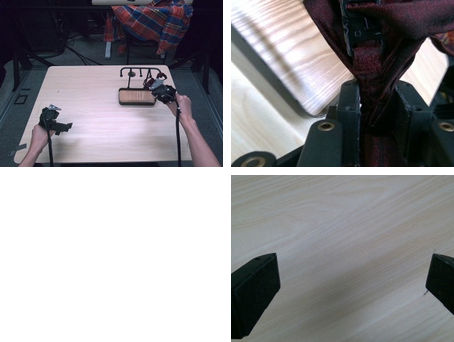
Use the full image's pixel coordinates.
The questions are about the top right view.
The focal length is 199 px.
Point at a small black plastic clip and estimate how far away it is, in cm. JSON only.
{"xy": [361, 22], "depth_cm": 9.2}
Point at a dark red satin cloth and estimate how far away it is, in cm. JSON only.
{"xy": [379, 43], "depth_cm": 9.5}
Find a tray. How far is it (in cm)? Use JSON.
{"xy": [270, 43], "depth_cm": 21.0}
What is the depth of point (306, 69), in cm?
22.7
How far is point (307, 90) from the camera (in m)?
0.22
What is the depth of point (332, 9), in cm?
10.0
